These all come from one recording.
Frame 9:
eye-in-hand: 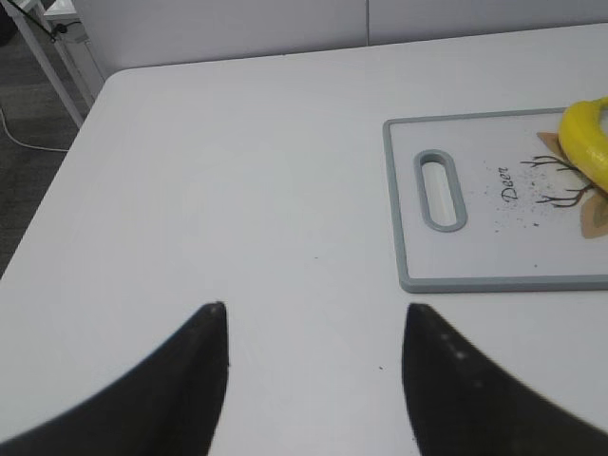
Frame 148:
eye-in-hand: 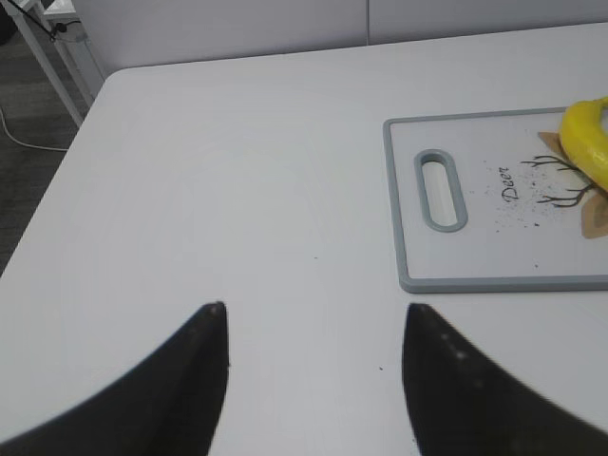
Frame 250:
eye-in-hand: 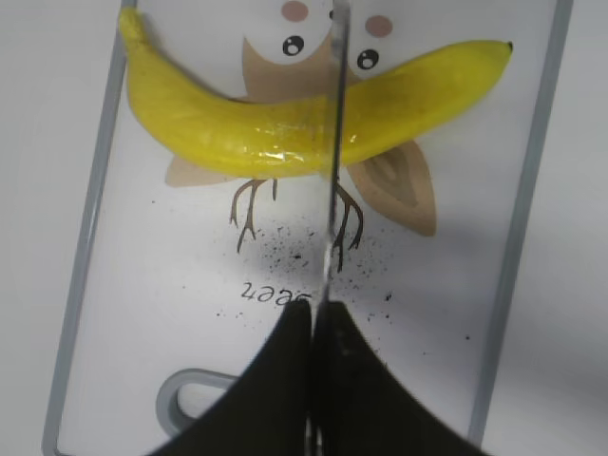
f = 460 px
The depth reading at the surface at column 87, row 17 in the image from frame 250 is 9.6 inches.
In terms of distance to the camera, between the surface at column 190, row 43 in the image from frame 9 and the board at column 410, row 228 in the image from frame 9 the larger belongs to the surface at column 190, row 43 in the image from frame 9.
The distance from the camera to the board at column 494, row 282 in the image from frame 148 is 15.2 inches.
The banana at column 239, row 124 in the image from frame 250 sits 8.3 inches from the camera.
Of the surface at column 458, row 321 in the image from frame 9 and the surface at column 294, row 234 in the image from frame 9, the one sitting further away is the surface at column 294, row 234 in the image from frame 9.
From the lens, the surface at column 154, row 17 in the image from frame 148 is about 25.4 inches away.
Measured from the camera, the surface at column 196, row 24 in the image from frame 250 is 9.4 inches away.
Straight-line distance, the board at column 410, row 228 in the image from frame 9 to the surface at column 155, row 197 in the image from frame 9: 10.7 inches.
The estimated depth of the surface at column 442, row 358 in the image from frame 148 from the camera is 3.5 inches.
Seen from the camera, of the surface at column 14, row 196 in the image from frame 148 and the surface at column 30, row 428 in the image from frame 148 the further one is the surface at column 14, row 196 in the image from frame 148.
